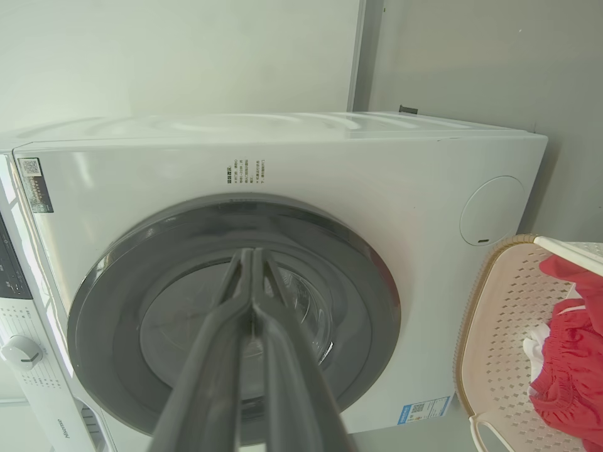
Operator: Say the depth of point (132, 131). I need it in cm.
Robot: Approx. 44.2cm.
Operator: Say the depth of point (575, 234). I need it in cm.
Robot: Approx. 45.9cm.
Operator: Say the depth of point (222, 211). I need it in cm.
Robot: Approx. 37.2cm.
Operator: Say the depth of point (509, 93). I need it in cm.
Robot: Approx. 56.3cm.
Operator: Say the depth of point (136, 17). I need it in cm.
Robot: Approx. 77.7cm.
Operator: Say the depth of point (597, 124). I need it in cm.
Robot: Approx. 43.2cm.
